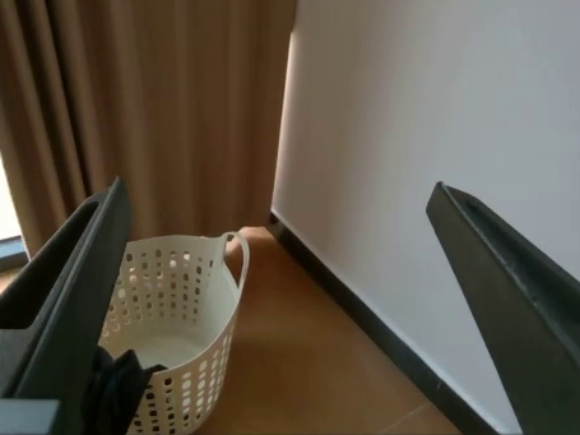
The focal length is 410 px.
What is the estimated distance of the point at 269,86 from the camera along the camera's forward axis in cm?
121.4

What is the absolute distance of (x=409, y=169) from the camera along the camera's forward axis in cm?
92.3

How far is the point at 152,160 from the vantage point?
106.8 cm

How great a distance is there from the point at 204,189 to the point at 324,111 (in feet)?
1.425

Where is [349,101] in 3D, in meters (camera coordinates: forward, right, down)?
(1.039, 0.146, -0.287)

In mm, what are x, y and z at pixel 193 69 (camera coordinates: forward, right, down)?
(1052, -252, -385)

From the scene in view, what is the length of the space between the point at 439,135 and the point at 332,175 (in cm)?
35.8

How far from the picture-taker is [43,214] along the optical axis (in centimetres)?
95.8

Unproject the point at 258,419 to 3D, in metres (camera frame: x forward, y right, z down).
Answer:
(0.904, -0.071, 0.443)

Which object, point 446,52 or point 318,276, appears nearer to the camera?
point 446,52

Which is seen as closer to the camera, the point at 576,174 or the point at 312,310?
the point at 576,174

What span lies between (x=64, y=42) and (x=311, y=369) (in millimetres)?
930

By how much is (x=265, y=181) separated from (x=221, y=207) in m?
0.173

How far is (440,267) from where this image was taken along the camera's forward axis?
2.966 feet

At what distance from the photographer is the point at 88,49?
0.856 m

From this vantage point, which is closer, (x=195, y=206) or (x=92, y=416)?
(x=92, y=416)

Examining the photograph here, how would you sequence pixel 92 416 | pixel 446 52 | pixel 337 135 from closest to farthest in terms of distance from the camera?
1. pixel 92 416
2. pixel 446 52
3. pixel 337 135

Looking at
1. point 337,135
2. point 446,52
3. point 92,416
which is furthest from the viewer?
point 337,135

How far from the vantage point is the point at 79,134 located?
0.917 meters

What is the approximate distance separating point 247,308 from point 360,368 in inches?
13.13

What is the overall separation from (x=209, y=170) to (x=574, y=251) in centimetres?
90.9

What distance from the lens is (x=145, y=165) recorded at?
3.420ft

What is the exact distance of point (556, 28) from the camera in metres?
0.648
